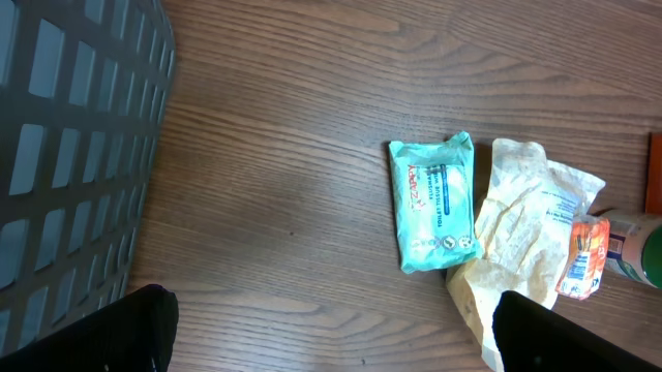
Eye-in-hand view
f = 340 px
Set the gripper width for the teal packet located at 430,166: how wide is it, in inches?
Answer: Roughly 2.7 in.
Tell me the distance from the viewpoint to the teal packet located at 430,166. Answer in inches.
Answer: Roughly 12.0 in.
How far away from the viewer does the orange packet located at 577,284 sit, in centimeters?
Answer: Roughly 31.2 cm.
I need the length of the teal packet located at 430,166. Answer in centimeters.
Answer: Roughly 11.9 cm.
